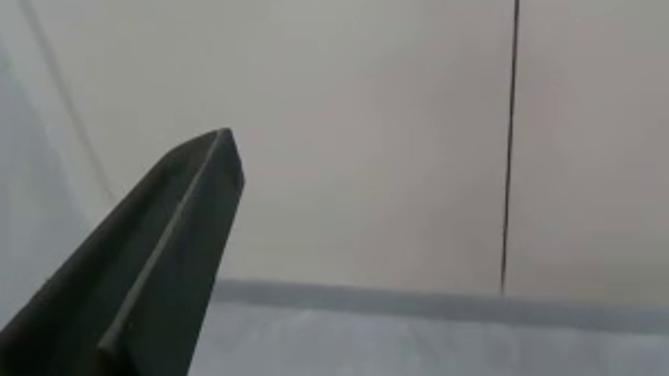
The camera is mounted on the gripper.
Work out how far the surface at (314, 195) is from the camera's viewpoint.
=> 29.6 inches
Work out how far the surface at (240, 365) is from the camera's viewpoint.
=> 37.0 inches
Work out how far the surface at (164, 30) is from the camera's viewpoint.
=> 25.5 inches
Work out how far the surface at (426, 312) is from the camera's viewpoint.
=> 36.7 inches
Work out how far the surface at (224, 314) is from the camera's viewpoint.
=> 39.2 inches
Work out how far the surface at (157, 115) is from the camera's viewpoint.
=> 28.4 inches
